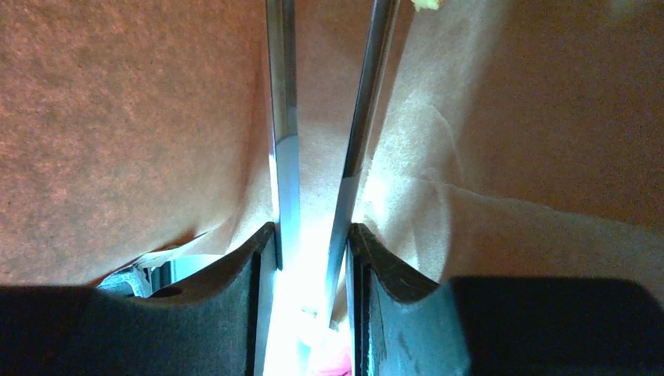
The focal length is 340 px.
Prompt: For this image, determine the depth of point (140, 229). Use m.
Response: about 0.152 metres

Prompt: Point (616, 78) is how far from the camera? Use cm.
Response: about 12.8 centimetres

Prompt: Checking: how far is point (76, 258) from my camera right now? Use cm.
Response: about 12.9 centimetres

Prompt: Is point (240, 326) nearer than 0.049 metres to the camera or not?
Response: nope

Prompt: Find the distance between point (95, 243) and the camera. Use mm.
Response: about 135 millimetres

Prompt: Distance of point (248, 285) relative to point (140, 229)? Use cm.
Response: about 9.0 centimetres

